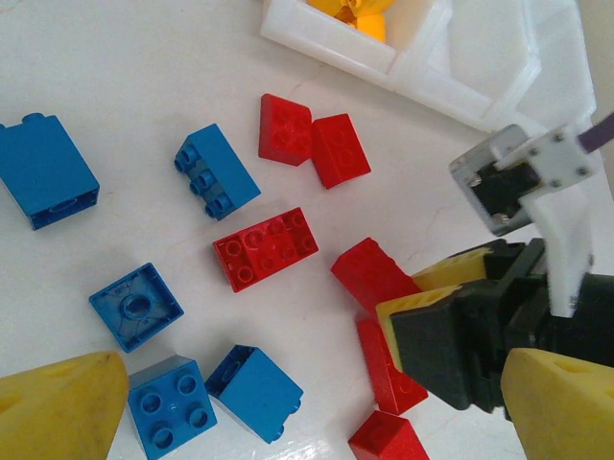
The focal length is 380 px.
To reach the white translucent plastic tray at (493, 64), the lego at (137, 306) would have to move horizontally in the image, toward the right.
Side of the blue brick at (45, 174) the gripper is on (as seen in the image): right
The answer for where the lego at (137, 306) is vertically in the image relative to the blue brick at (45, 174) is down.
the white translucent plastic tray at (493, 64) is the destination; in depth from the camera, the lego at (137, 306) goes farther
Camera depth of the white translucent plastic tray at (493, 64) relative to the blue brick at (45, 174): farther.
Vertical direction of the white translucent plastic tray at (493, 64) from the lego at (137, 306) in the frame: up
